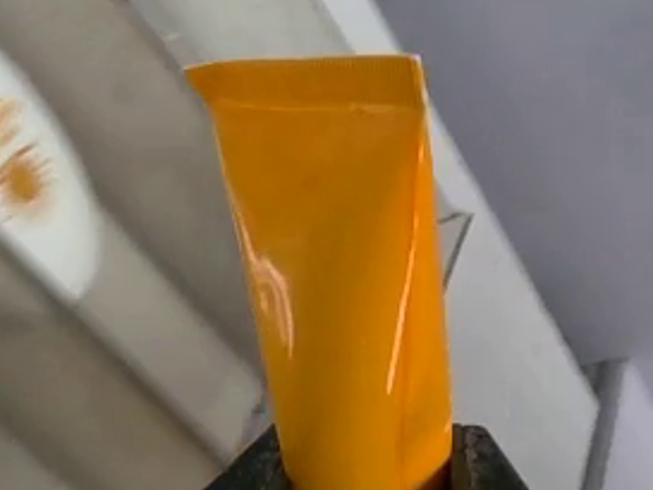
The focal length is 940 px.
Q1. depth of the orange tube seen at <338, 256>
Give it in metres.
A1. It's roughly 0.110 meters from the lens.

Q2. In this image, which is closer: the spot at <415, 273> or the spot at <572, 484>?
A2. The spot at <415, 273>, it seems.

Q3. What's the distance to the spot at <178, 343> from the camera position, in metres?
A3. The camera is 0.321 meters from the spot at <178, 343>.

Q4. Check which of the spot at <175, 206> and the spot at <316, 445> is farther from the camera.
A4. The spot at <175, 206> is further away.

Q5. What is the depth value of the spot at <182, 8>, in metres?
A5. Estimated at 0.355 meters.

